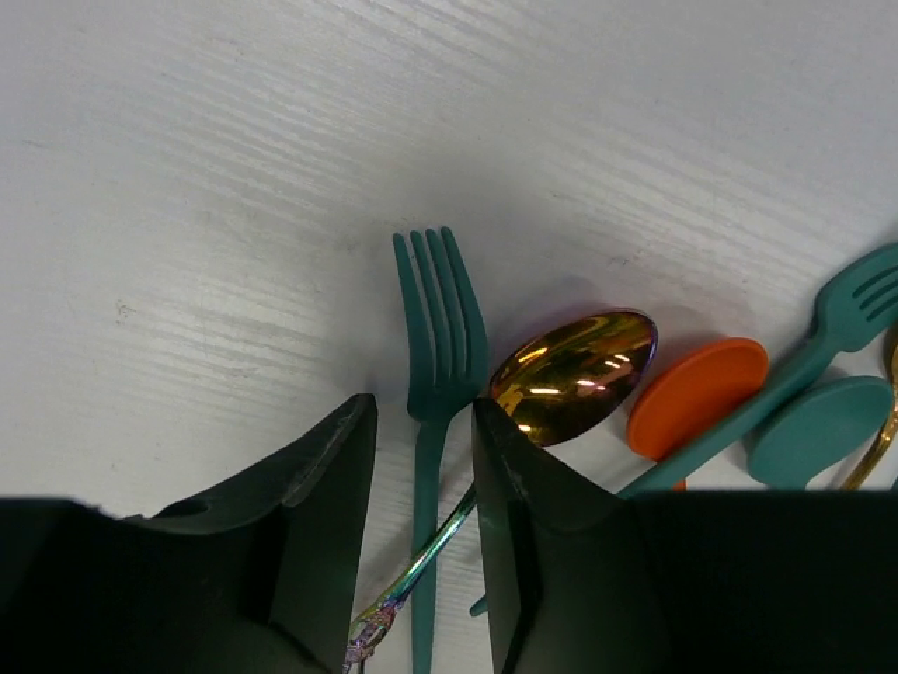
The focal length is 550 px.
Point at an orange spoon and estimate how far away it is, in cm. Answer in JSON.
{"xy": [709, 382], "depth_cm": 13.7}
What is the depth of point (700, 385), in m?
0.137
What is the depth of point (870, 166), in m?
0.135
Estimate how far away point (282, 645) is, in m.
0.072
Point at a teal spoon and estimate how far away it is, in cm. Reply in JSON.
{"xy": [821, 427], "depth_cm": 14.9}
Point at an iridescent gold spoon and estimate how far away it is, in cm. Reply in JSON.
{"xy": [568, 378], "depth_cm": 13.1}
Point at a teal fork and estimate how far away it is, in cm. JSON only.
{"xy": [444, 323], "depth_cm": 13.6}
